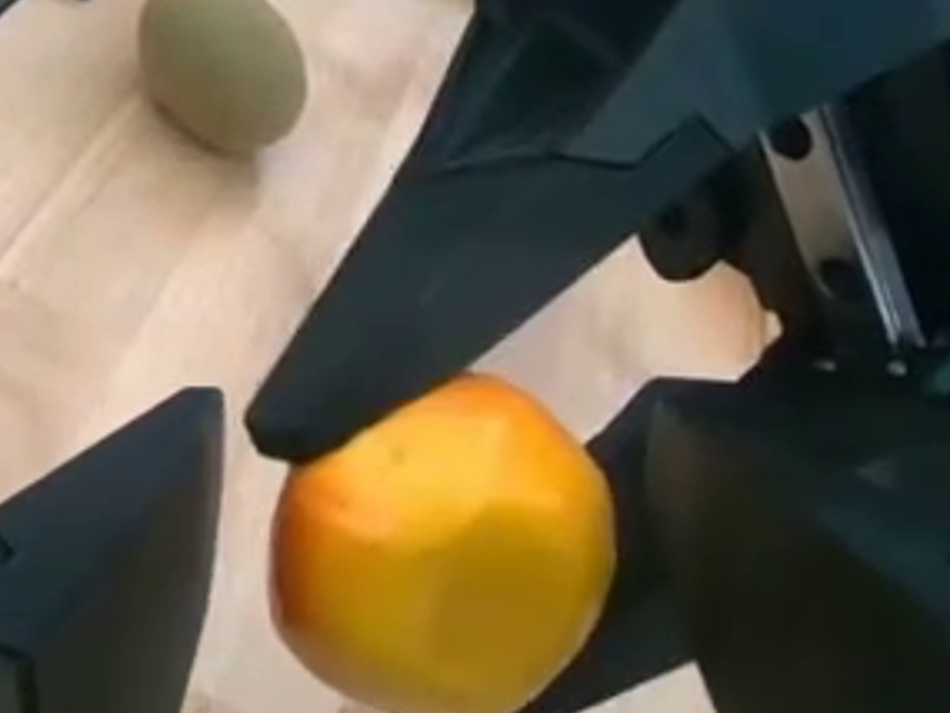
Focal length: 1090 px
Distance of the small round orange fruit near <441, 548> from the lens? 84 millimeters
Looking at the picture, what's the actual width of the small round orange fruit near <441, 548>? 29 millimeters
